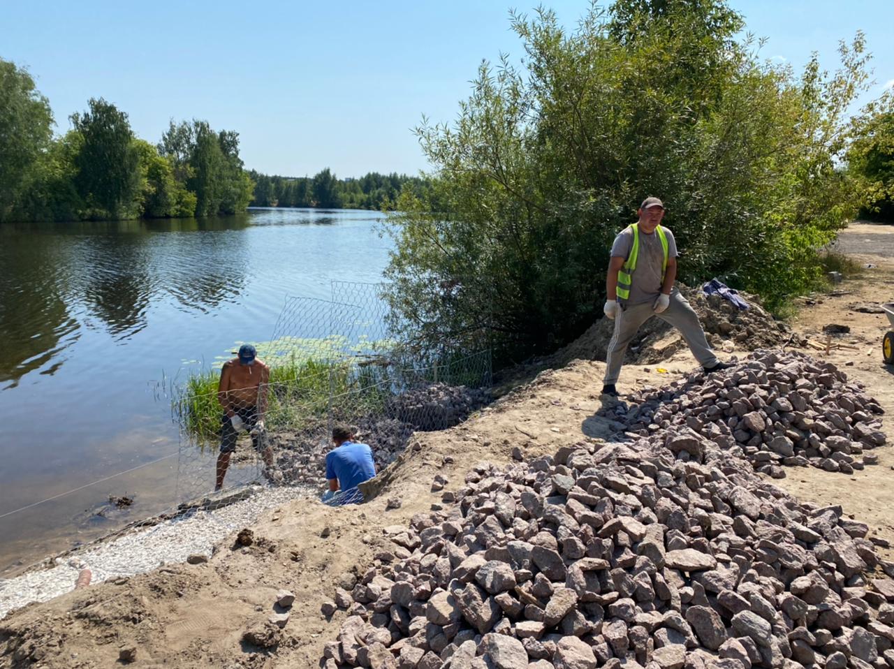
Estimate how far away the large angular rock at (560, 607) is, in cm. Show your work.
Edges: (575, 590), (544, 623)
Actual span ~ 21.4 cm
Apparent span = sqrt((575 - 544)**2 + (623 - 590)**2) = 45 px
Focal length ~ 650 px
Depth = focal length * actual span / apparent span = 650 * 21.4 / 45 = 309.1 cm
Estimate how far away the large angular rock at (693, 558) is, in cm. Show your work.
Edges: (665, 562), (715, 558)
Actual span ~ 26.4 cm
Apparent span = sqrt((715 - 665)**2 + (562 - 558)**2) = 50 px
Depth = focal length * actual span / apparent span = 650 * 26.4 / 50 = 343.2 cm
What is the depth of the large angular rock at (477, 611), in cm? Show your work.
Edges: (456, 590), (492, 628)
Actual span ~ 25.5 cm
Apparent span = sqrt((492 - 456)**2 + (628 - 590)**2) = 52 px
Depth = focal length * actual span / apparent span = 650 * 25.5 / 52 = 318.8 cm
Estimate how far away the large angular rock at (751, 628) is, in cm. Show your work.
Edges: (731, 619), (772, 637)
Actual span ~ 21.3 cm
Apparent span = sqrt((772 - 731)**2 + (637 - 619)**2) = 45 px
Depth = focal length * actual span / apparent span = 650 * 21.3 / 45 = 307.7 cm
